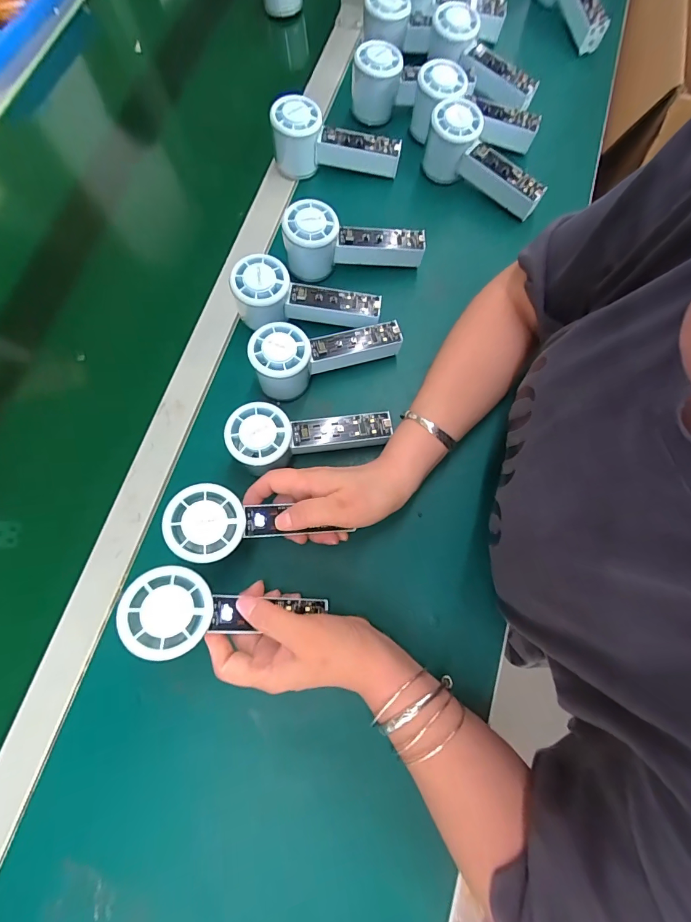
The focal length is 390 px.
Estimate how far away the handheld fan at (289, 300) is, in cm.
41.9
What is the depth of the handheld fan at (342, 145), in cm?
47.6
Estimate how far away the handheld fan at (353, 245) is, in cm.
44.2
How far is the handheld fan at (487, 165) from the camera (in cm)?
46.7
